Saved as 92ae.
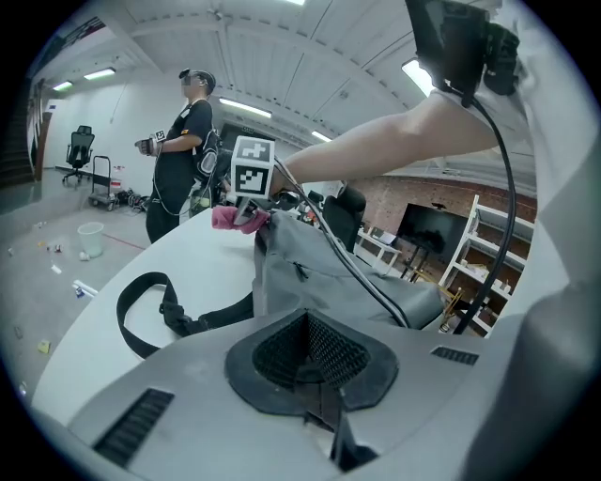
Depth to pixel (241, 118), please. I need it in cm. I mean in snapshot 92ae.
Around 327.0cm
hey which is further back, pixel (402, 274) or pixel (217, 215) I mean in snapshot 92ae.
Pixel (402, 274)
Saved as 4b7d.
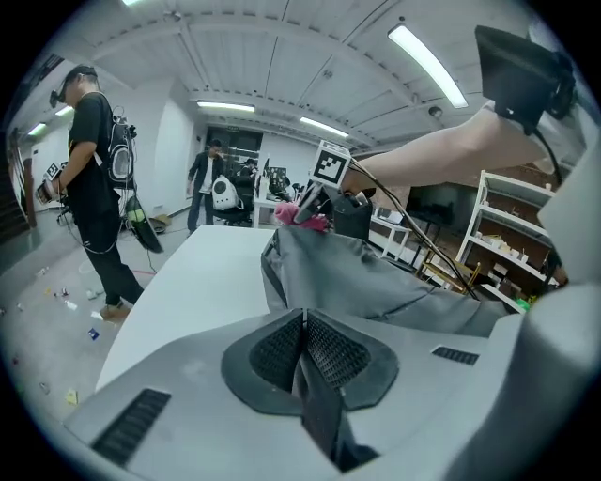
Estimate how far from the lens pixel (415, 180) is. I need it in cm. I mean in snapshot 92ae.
Around 270.2cm
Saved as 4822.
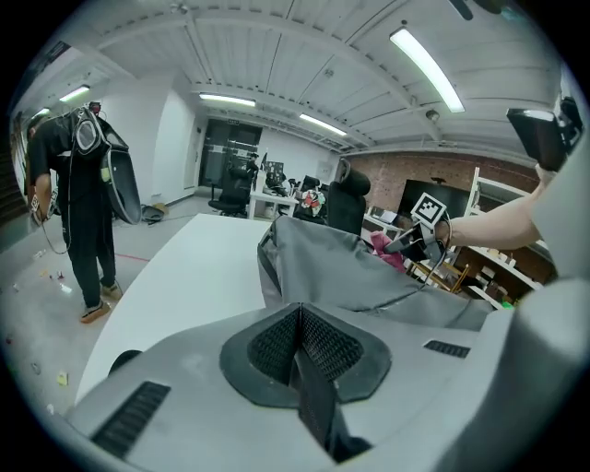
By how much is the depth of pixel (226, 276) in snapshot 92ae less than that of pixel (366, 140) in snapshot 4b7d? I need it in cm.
306.2cm
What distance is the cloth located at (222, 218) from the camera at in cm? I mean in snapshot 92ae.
Around 29.7cm
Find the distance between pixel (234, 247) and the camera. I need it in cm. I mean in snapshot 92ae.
Around 35.9cm
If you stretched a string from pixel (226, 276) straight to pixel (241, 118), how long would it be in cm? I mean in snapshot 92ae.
Around 509.9cm
